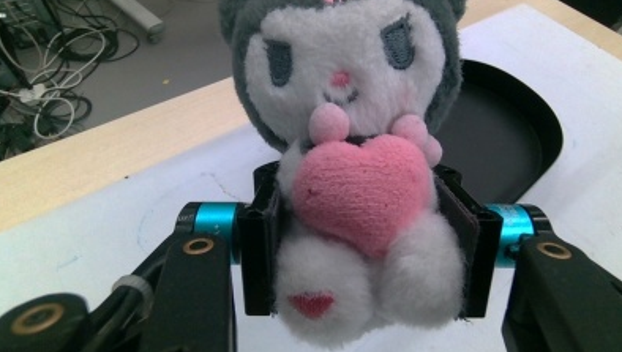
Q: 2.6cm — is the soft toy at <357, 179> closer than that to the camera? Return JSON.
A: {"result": false}
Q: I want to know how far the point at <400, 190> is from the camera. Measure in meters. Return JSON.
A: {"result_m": 0.061}
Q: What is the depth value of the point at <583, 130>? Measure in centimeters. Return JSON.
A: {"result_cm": 36.3}
